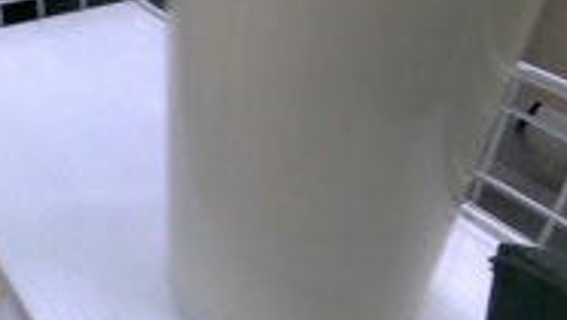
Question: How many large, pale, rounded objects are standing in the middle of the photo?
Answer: Just one

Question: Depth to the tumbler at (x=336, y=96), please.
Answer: It's about 13.6cm away.

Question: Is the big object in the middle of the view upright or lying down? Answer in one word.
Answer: Upright

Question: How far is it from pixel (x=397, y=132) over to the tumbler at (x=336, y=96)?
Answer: I get 1.5cm.

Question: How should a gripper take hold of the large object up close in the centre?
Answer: Grip it gently around its sides

